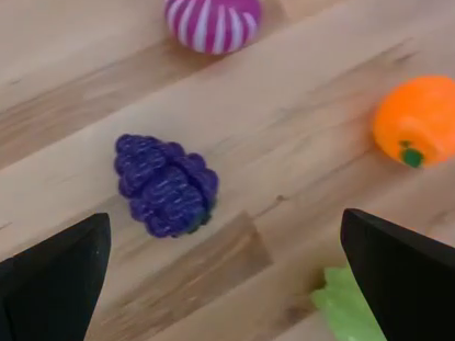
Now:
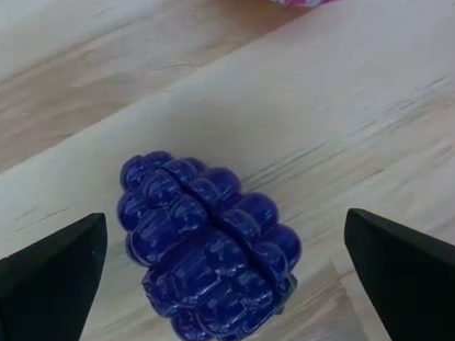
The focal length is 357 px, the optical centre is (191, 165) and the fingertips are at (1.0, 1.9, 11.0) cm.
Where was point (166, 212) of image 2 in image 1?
[143, 160]
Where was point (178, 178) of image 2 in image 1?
[150, 143]
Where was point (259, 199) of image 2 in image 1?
[195, 153]
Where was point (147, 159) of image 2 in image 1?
[132, 135]
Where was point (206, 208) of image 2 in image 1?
[165, 156]
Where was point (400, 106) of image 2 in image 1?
[277, 113]
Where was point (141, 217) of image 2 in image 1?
[130, 164]
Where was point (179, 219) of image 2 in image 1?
[151, 163]
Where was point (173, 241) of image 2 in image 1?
[148, 175]
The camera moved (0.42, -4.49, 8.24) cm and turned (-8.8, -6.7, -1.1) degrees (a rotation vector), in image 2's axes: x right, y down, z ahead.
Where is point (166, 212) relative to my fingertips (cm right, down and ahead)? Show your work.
In image 1: (143, 160)
Lens distortion: small
Without the rotation = (143, 160) rotated by (8.8, 6.7, 1.1) degrees = (185, 104)
Disparity in y = 104 - 212 = -108 px
Pixels from centre = 104 - 165 = -61 px
Depth = (focal length * move down - pixels from centre * move ahead) / disparity = (357 * (-4.49) - (-61) * 8.24) / (-108) = (-1602.93 - (-502.64)) / (-108) = -1100.29 / (-108) = 10.2 cm
Right of the camera = (x - centre x) * depth / focal length = (166 - 191) * 10.2 / 357 = -0.7 cm
Down from the camera = (y - centre y) * depth / focal length = (212 - 165) * 10.2 / 357 = 1.3 cm
Offset = (right, down, depth) - fingertips = (-0.7, 1.3, 10.2) - (1.0, 1.9, 11.0) = (-1.7, -0.6, -0.8) cm
Between the fingers? yes
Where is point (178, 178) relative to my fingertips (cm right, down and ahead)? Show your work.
In image 1: (150, 143)
Lens distortion: small
Without the rotation = (150, 143) rotated by (8.8, 6.7, 1.1) degrees = (193, 87)
Disparity in y = 87 - 178 = -91 px
Pixels from centre = 87 - 165 = -78 px
Depth = (focal length * move down - pixels from centre * move ahead) / disparity = (357 * (-4.49) - (-78) * 8.24) / (-91) = (-1602.93 - (-642.72)) / (-91) = -960.21 / (-91) = 10.6 cm
Right of the camera = (x - centre x) * depth / focal length = (178 - 191) * 10.6 / 357 = -0.4 cm
Down from the camera = (y - centre y) * depth / focal length = (178 - 165) * 10.6 / 357 = 0.4 cm
Offset = (right, down, depth) - fingertips = (-0.4, 0.4, 10.6) - (1.0, 1.9, 11.0) = (-1.4, -1.5, -0.4) cm
Between the fingers? maybe
